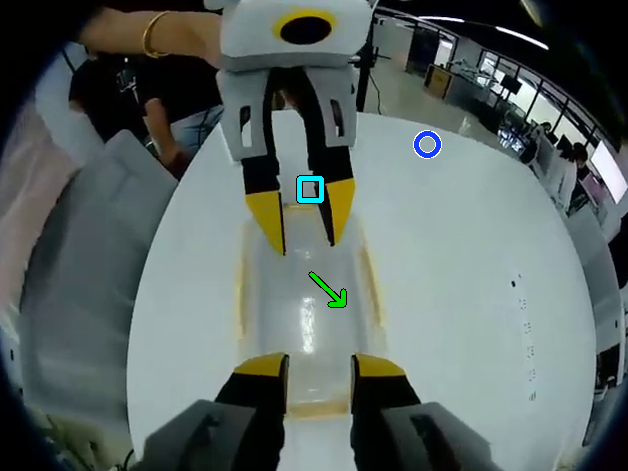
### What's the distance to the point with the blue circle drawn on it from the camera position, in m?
0.445 meters

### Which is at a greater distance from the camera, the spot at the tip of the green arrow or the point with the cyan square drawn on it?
The point with the cyan square drawn on it

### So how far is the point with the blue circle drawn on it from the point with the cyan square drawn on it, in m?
0.352 meters

